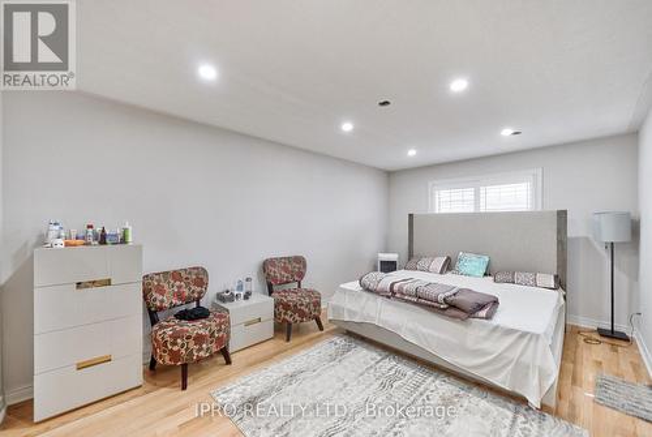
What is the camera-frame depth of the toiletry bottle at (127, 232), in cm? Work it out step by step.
Opposite edges: (127, 222), (127, 244)
True size parallel to the image plane ≈ 18.6 cm
Size in pixels = 244 - 222 = 22 px
Focal length ≈ 280 px
Depth = focal length × true size / size in pixels = 280 × 18.6 / 22 = 236.7 cm
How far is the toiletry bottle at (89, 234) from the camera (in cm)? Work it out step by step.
Opposite edges: (89, 223), (89, 244)
True size parallel to the image plane ≈ 17.2 cm
Size in pixels = 244 - 223 = 21 px
Depth = focal length × true size / size in pixels = 280 × 17.2 / 21 = 229.3 cm
